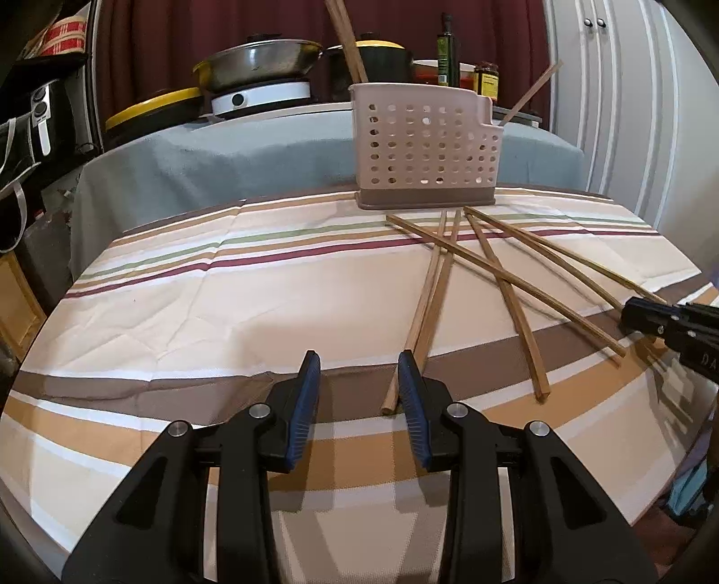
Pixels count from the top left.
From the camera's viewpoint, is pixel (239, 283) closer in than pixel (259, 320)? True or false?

False

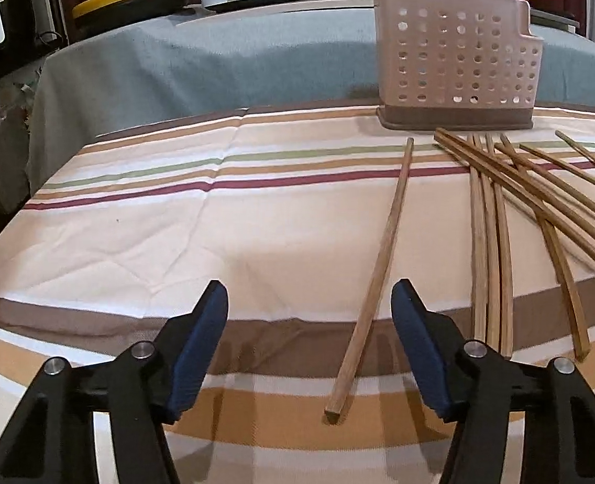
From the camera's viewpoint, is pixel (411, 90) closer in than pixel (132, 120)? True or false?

True

